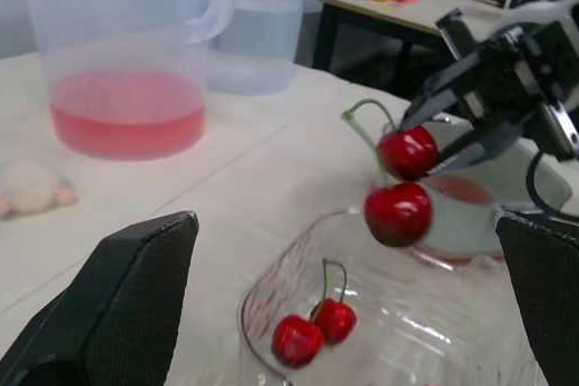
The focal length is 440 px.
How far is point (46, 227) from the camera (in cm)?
35.2
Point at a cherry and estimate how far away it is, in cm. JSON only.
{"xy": [297, 340], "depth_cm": 27.2}
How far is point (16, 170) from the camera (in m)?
0.355
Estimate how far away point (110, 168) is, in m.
0.439
